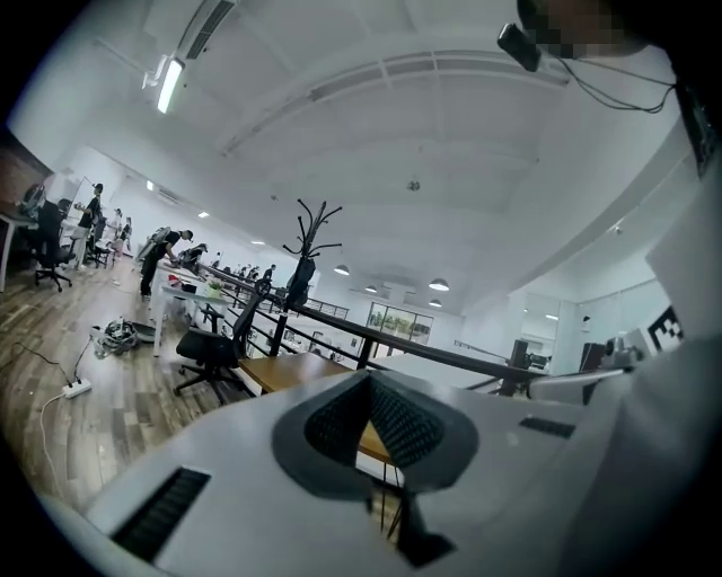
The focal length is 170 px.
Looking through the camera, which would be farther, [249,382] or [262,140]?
[262,140]

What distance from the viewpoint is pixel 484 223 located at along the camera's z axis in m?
3.26

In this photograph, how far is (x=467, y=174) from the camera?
7.634ft

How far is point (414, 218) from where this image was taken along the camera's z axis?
12.969ft

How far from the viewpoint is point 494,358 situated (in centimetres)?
209.5

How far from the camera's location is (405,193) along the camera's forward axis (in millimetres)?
3251

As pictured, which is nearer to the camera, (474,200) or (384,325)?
(474,200)

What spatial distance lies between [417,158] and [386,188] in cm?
101.3

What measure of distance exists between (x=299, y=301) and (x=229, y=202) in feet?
13.58

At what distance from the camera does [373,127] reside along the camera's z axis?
201.2 centimetres

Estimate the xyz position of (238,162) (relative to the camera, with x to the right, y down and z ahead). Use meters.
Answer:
(-2.982, -2.924, 2.936)

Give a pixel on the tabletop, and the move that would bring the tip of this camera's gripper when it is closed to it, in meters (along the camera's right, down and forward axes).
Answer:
(288,370), offset (-0.403, 0.376, 0.670)

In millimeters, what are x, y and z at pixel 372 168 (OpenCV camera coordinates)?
(141, -2241, 2846)

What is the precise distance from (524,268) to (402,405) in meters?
3.45

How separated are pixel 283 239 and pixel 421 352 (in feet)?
16.31

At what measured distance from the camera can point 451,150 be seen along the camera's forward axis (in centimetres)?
202.8

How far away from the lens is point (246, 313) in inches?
50.32

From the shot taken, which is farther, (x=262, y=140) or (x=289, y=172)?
(x=289, y=172)
